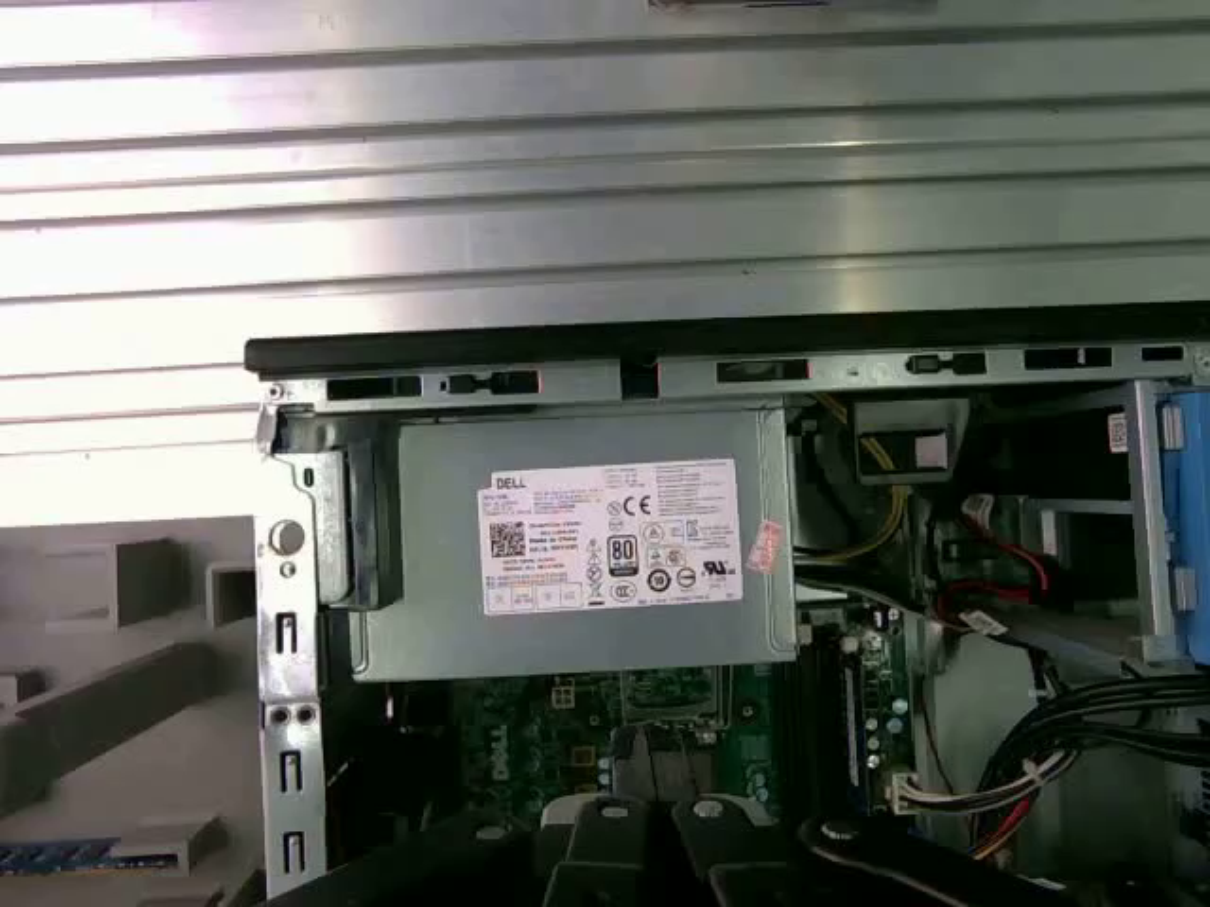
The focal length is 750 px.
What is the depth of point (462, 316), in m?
0.382
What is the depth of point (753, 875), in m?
0.088
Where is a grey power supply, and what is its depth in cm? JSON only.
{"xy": [581, 539], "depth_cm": 22.2}
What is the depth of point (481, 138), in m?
0.384
